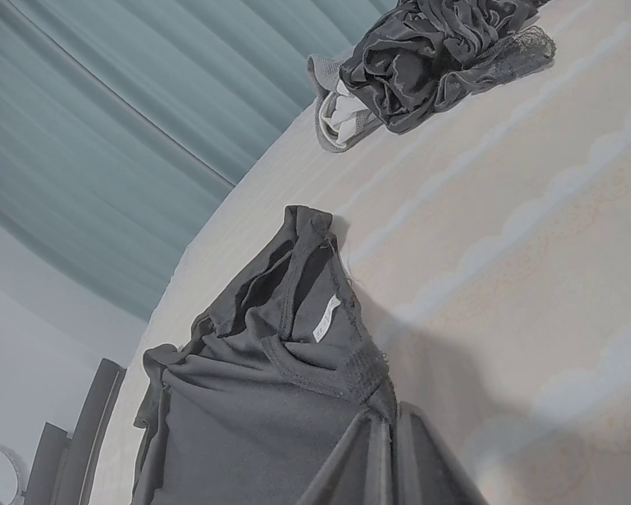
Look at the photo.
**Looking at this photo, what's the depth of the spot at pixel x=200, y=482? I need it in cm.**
approximately 20.6cm

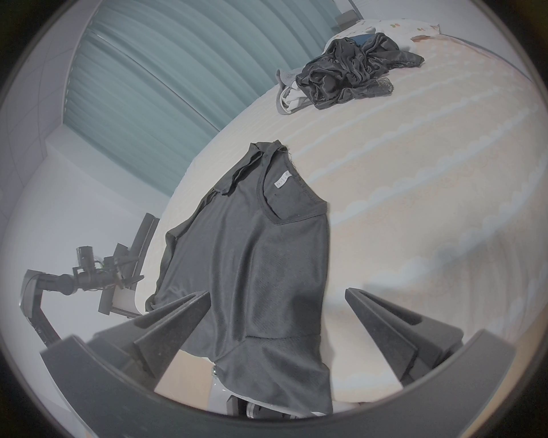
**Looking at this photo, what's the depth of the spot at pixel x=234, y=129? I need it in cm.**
approximately 77.6cm

